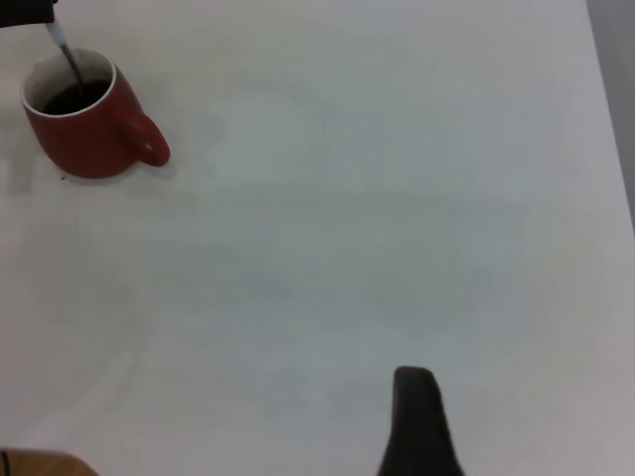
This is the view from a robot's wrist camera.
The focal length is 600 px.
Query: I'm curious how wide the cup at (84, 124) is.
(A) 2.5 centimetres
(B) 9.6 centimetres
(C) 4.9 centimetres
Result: B
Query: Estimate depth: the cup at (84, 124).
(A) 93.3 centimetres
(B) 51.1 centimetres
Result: B
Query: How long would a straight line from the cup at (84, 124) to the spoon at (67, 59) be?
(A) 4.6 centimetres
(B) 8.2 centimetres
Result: B
